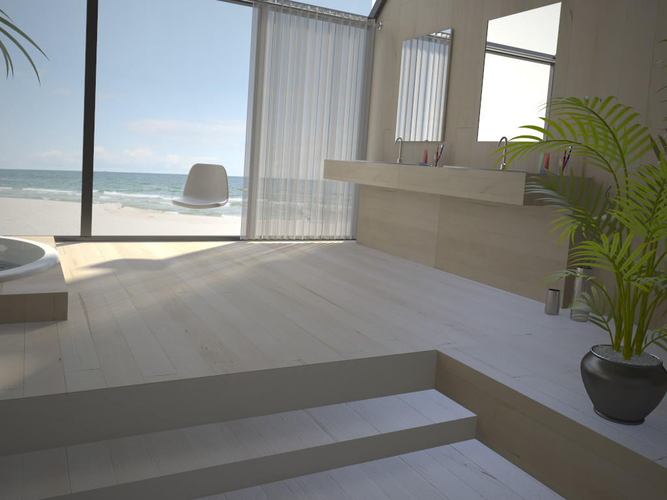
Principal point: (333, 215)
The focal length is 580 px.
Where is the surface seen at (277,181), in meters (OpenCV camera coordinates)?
(-0.50, -0.30, 5.13)

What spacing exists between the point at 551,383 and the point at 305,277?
1.92 meters

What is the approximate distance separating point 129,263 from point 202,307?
1173 mm

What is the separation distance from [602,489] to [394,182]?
8.94 feet

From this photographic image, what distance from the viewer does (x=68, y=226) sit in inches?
548

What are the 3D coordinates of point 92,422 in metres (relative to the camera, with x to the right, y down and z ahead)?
(-0.76, 0.65, 1.82)

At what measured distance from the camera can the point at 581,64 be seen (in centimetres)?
344

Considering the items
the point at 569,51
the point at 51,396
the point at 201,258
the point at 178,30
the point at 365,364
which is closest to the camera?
the point at 51,396

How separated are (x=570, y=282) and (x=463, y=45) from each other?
1995 millimetres

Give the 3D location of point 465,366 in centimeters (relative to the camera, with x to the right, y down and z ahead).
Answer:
(52, 60, 229)

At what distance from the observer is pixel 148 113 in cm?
1436

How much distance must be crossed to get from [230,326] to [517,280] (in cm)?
197

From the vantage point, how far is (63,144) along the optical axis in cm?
1366

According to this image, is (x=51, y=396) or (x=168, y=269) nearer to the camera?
(x=51, y=396)

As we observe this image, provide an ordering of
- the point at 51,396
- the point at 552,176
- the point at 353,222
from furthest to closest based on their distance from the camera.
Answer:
the point at 353,222 → the point at 552,176 → the point at 51,396

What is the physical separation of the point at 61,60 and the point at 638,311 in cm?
1370

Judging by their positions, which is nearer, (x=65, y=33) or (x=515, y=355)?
(x=515, y=355)

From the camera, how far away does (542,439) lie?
6.39ft

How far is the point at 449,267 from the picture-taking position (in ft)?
14.0

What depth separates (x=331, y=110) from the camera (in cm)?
534

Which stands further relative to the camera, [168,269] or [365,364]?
[168,269]

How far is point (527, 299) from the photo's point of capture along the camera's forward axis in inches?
140

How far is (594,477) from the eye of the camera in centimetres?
177
